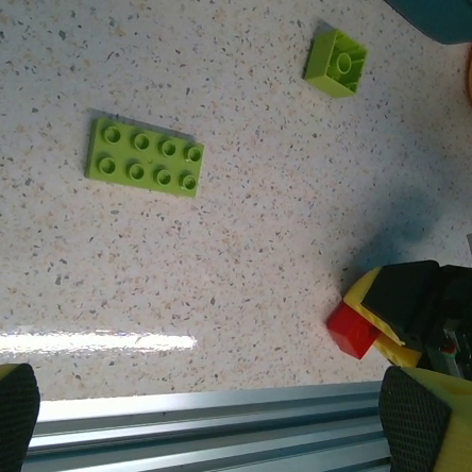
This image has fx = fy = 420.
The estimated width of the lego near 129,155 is thirty-one millimetres.
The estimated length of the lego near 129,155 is sixty-four millimetres.
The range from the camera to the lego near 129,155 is two hundred nineteen millimetres.
